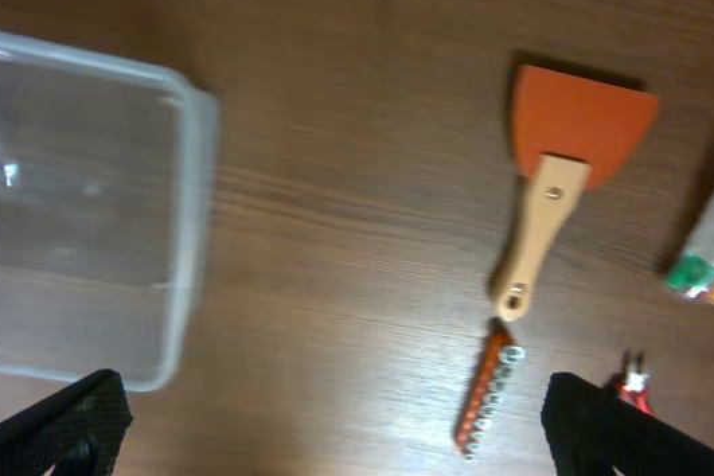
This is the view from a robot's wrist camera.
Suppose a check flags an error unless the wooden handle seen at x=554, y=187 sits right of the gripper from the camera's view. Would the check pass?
yes
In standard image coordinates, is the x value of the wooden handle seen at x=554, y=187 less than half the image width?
no
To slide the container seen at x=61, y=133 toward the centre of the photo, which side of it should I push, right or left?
left
